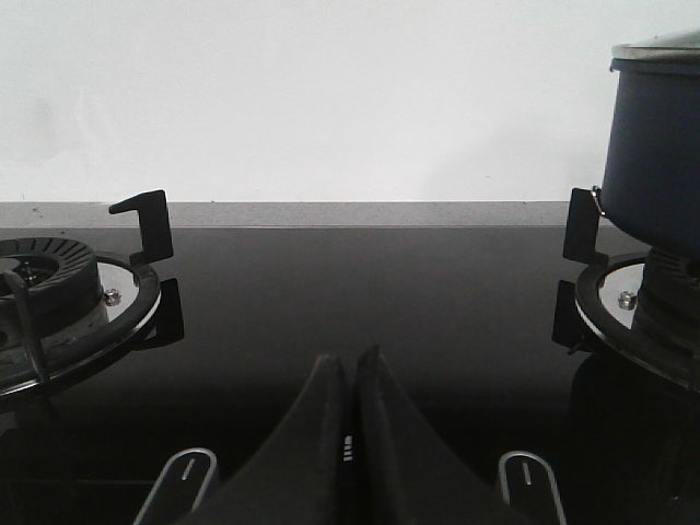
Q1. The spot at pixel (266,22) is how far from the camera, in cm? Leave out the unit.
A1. 51.0

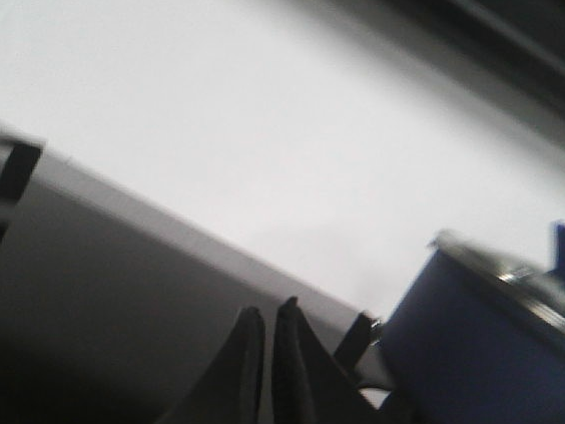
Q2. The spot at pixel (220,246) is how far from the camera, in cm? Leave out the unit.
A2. 56.2

